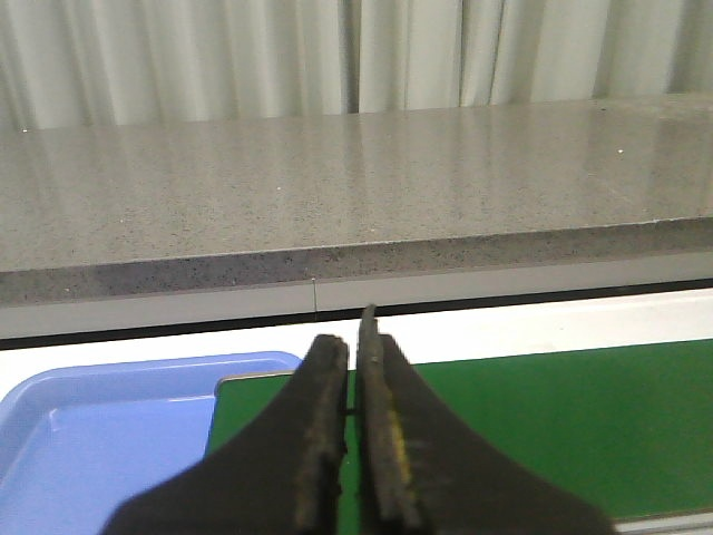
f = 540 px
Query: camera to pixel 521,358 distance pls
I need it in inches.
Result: 17.1
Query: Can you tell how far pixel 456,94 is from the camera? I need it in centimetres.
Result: 112.3
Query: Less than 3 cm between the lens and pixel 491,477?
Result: No
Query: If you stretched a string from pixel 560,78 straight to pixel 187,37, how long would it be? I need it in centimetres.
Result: 75.7
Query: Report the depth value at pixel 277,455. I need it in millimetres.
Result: 71
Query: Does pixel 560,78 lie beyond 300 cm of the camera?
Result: No
